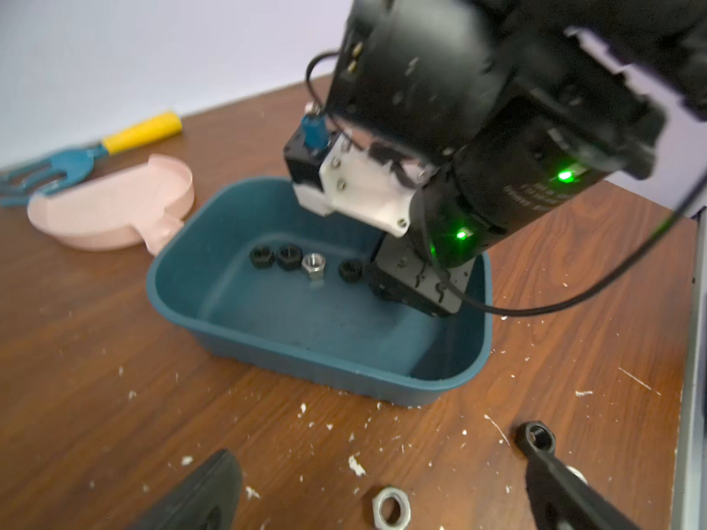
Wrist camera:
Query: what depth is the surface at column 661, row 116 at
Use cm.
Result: 10.8 cm
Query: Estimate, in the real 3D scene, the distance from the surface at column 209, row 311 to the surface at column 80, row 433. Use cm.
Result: 10.9 cm
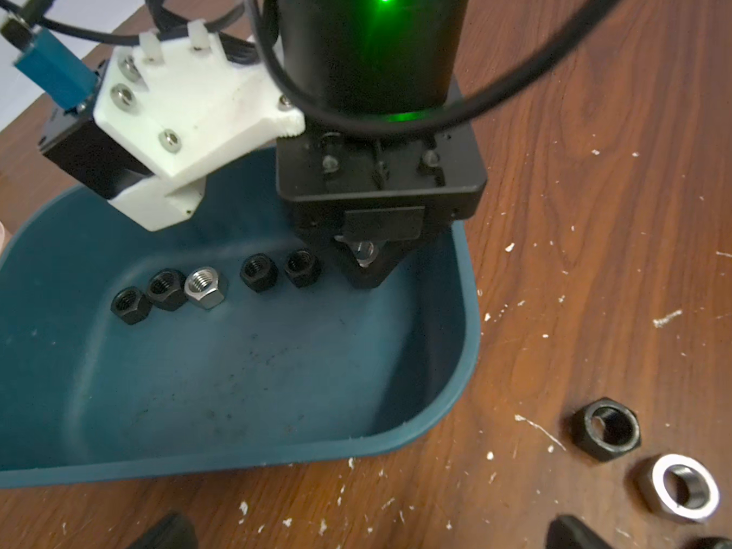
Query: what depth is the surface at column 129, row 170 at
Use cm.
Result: 13.8 cm
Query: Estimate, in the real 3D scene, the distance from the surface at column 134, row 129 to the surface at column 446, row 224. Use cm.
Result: 10.9 cm
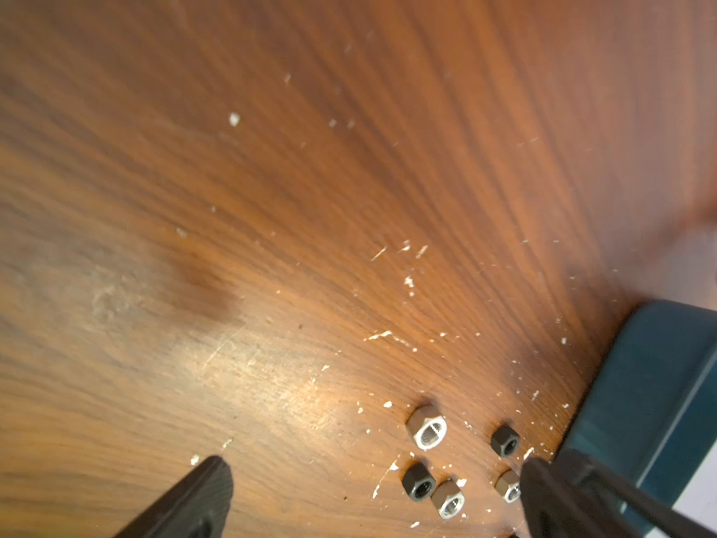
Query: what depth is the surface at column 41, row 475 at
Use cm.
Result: 11.7 cm
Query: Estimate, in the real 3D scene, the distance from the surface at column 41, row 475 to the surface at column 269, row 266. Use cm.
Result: 11.5 cm
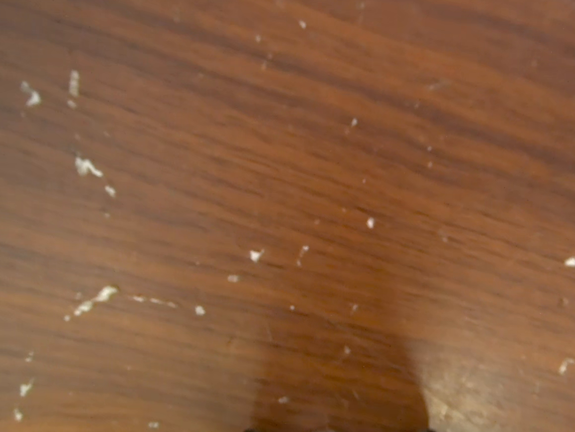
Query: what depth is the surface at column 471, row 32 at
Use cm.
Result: 7.4 cm
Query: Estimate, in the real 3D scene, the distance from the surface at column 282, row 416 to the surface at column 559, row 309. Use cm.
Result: 7.8 cm
